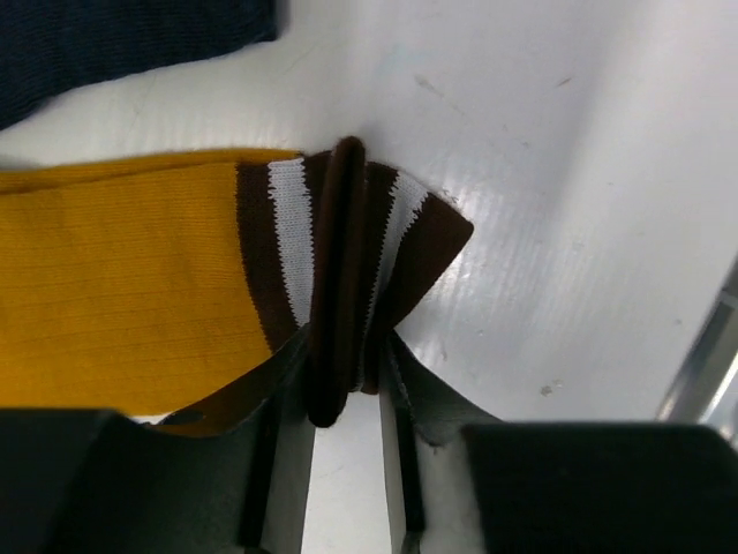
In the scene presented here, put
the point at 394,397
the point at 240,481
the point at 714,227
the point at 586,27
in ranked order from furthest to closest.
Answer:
the point at 714,227 → the point at 586,27 → the point at 394,397 → the point at 240,481

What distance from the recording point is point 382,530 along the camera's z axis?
18.5cm

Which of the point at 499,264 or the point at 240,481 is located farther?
the point at 499,264

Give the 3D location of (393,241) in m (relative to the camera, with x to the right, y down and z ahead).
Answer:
(0.008, -0.012, 0.138)

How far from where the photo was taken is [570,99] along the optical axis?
13.2 cm

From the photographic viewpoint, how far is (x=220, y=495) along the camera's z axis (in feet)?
0.188

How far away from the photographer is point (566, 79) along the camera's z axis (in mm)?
130

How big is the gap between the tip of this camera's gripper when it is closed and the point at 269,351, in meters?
0.028

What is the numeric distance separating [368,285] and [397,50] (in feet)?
0.224

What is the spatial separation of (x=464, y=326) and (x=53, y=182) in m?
0.137

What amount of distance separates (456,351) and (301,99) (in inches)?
3.80

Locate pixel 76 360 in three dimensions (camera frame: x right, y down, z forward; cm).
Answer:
(-9.6, 2.7, 14.8)

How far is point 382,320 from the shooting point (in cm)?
14.2

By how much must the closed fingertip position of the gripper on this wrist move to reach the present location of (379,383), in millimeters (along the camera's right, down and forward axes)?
(10, 15, -5)

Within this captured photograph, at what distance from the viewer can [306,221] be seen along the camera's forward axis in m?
0.137

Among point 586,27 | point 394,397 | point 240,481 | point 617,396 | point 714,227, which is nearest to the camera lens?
point 240,481

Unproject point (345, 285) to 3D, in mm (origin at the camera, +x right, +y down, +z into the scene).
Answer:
(-6, 2, 132)

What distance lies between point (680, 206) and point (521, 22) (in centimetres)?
7.7

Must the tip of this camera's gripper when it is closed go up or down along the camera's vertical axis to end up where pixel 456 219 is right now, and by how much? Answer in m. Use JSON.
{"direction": "up", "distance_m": 0.036}

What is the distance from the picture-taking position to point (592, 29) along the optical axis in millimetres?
126

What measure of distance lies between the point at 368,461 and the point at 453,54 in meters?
0.143

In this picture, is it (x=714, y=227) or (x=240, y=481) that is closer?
(x=240, y=481)

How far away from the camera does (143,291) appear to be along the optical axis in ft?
0.465

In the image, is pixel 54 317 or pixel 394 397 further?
pixel 54 317

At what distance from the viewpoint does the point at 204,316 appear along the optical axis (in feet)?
0.478

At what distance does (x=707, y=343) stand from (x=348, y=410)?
0.132 meters

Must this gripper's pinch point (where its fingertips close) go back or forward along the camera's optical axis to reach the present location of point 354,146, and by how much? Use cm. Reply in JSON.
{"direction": "back", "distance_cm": 2.0}
